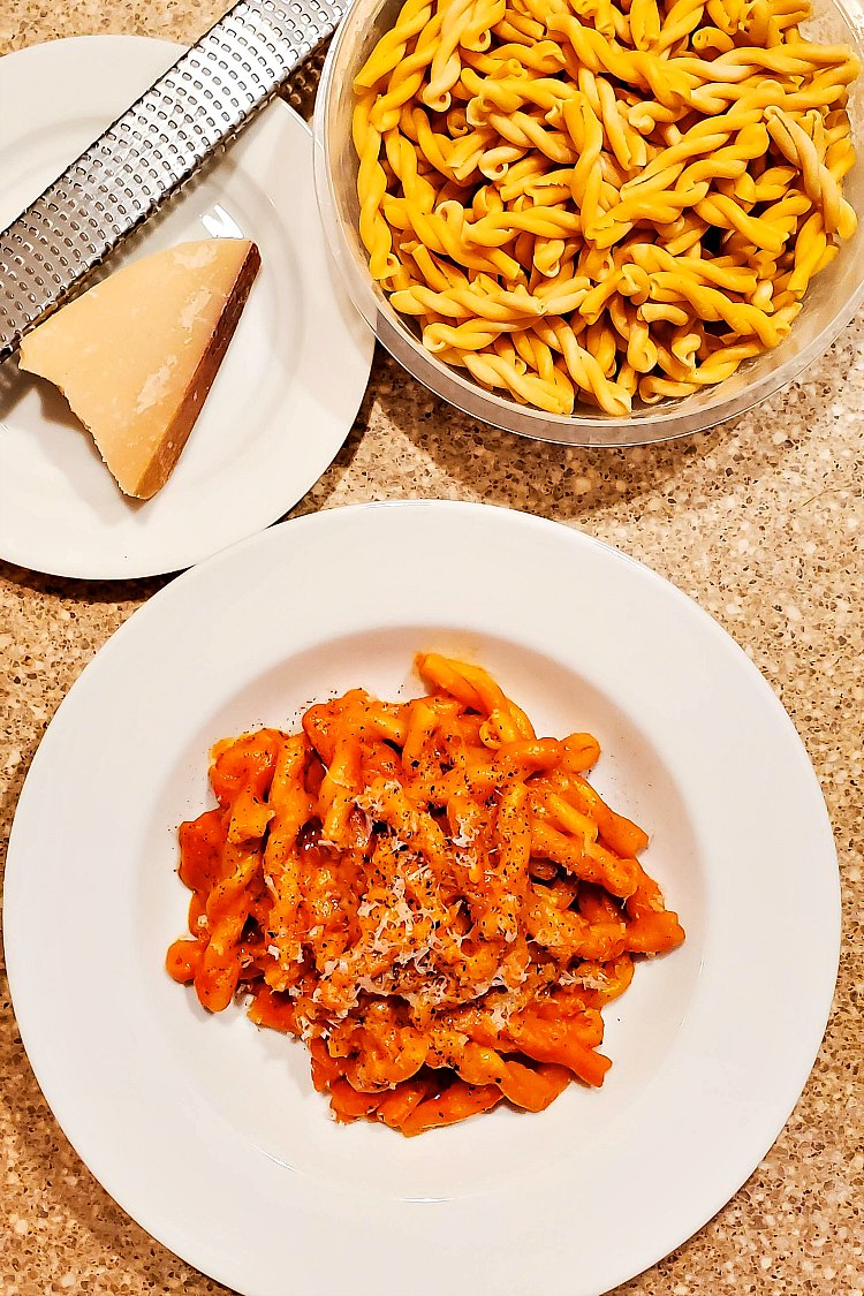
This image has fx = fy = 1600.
Operator: how far away is the wedge of parmesan cheese from the camera in this shot
A rough figure will do.
Robot: roughly 0.55 metres
Operator: i need the depth for point 777,355
A rough figure will do.
Robot: roughly 0.53 metres
Operator: Point 86,447 is how far from the camera? A rough figure will do.
Robot: roughly 0.57 metres
Operator: Q: distance between point 547,652 and the wedge of parmesan cheese @ 145,353? A rough figure will do.
Robot: roughly 0.17 metres
